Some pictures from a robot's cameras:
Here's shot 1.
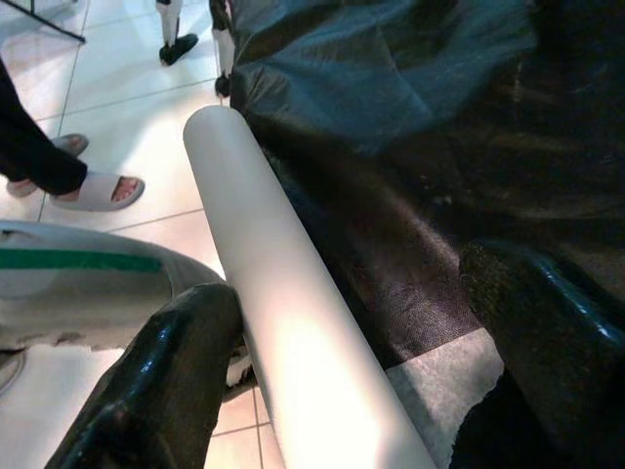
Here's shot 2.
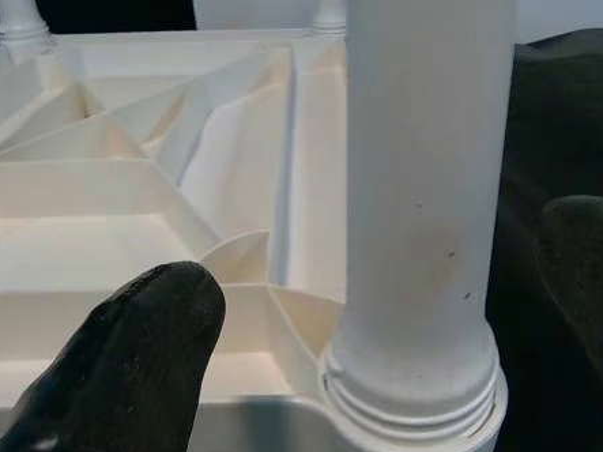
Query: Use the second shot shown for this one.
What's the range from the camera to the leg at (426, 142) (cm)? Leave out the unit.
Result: 11
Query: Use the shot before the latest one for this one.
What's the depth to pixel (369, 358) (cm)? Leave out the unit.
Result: 9
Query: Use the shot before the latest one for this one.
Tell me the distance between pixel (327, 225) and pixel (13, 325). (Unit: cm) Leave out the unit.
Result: 23
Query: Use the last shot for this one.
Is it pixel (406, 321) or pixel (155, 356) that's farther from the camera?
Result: pixel (406, 321)
